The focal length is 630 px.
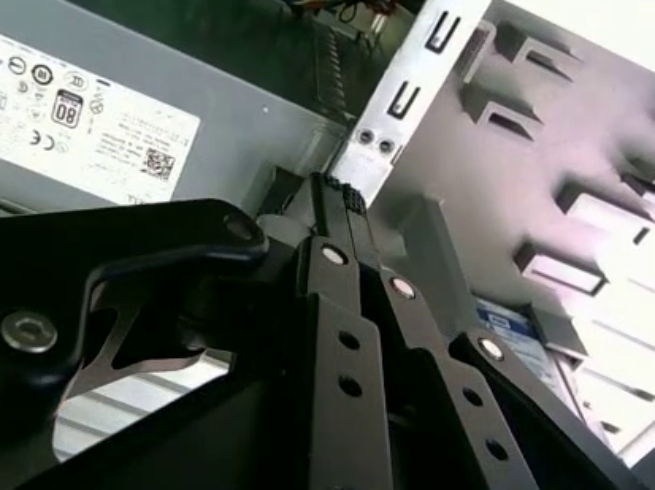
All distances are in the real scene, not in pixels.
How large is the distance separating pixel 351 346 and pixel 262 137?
0.126 metres

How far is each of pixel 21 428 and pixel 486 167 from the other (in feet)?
1.129

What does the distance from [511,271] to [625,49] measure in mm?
147

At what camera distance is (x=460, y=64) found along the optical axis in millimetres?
322

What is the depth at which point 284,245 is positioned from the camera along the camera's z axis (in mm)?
128

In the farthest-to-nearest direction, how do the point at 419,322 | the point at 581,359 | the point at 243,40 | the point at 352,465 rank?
the point at 581,359 > the point at 243,40 > the point at 419,322 > the point at 352,465

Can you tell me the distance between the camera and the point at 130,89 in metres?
0.199

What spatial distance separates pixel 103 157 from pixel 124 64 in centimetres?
3.4

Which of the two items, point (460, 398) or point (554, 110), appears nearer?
point (460, 398)

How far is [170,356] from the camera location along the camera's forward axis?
0.108 meters

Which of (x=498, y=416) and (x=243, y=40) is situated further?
(x=243, y=40)

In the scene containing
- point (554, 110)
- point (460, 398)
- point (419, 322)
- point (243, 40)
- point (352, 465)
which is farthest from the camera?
point (554, 110)

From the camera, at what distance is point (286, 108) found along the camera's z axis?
0.204 meters

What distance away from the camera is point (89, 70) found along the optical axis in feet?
0.641

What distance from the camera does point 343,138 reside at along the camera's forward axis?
0.205 meters

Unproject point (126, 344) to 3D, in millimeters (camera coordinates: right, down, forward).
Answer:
(-34, 17, 105)

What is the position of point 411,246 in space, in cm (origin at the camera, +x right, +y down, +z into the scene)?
(5.0, 0.1, 38.2)

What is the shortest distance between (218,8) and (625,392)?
16.45 inches

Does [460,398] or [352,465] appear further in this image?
[460,398]

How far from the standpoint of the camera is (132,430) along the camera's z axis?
0.238 ft

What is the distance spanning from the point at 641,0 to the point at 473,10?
0.715 feet

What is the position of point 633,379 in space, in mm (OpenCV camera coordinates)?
(230, 102, 487)

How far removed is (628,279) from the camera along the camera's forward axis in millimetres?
437
